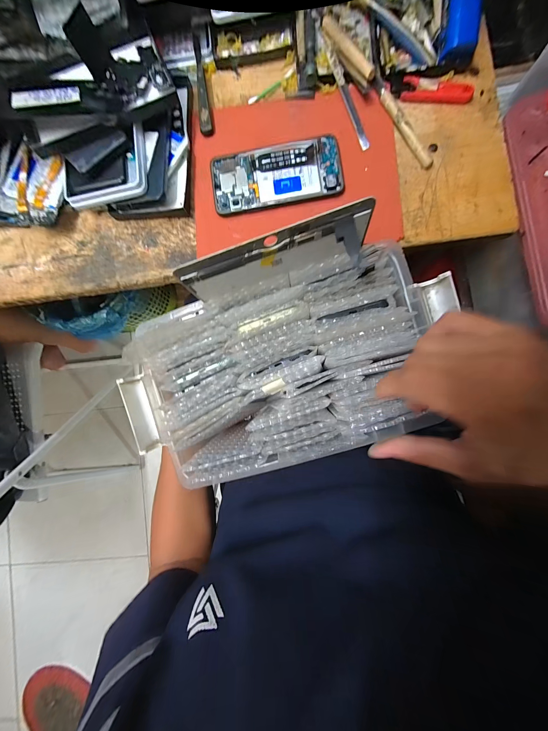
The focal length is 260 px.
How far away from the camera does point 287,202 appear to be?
1.048ft

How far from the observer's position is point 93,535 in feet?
3.516

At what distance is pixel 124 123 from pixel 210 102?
116 mm

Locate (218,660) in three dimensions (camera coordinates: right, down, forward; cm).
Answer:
(-4.1, 21.5, 18.9)

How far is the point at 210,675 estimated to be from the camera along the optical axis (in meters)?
0.184

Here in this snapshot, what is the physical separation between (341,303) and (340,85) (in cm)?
28.1

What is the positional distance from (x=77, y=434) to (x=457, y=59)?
57.99 inches

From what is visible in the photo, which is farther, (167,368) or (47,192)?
(47,192)

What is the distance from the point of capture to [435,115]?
12.36 inches

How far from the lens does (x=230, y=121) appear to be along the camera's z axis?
334 mm

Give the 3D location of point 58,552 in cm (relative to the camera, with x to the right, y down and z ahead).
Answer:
(-85.8, 74.6, 103.2)

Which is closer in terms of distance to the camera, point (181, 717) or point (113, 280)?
point (181, 717)

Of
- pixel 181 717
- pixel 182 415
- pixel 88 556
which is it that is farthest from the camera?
pixel 88 556

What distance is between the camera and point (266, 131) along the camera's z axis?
330mm

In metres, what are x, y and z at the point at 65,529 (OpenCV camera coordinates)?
(-0.826, 0.652, 1.029)

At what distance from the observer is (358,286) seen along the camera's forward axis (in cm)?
26.0

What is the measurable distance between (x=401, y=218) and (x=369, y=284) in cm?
12.6

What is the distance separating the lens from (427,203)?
1.026 ft

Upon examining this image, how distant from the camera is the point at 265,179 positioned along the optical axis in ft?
1.042

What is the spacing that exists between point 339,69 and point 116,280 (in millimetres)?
375

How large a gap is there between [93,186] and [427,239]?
412mm

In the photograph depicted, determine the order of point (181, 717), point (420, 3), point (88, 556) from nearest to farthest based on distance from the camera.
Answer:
point (181, 717) < point (420, 3) < point (88, 556)

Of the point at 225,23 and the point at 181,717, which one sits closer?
the point at 181,717
